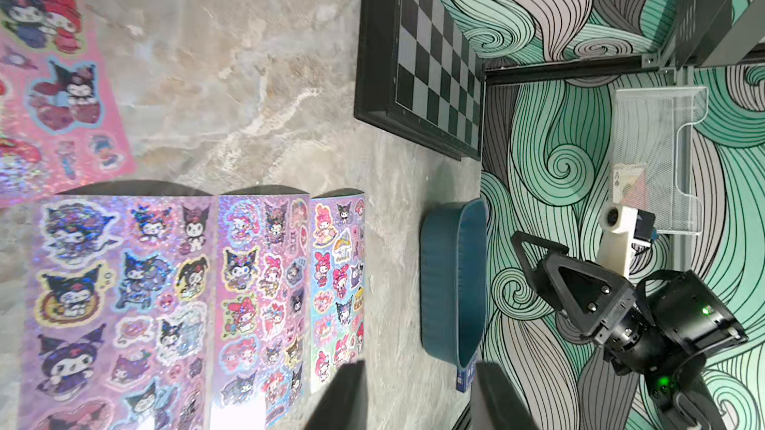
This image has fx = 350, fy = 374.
Operator: Can you tell which is nearer the fingertips, the storage box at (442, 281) or the stickers?
(A) the stickers
(B) the storage box
Robot: (A)
